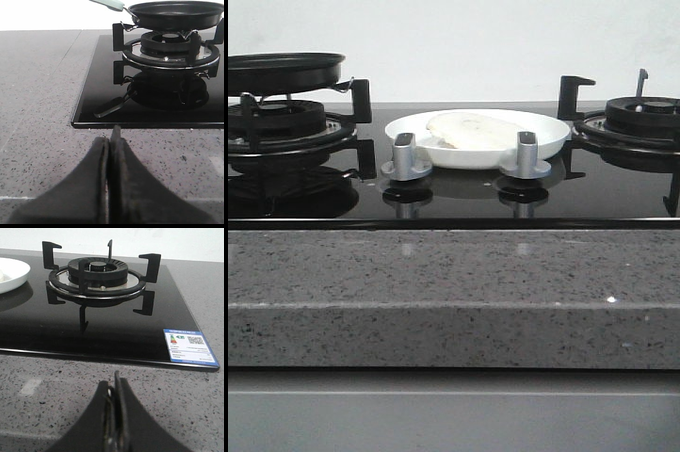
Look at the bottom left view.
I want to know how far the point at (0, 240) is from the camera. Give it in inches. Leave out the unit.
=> 26.3
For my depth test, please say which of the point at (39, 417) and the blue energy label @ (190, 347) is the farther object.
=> blue energy label @ (190, 347)
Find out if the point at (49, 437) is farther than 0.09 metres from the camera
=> Yes.
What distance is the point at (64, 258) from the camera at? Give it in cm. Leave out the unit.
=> 60.0
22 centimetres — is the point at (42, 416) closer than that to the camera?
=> Yes.
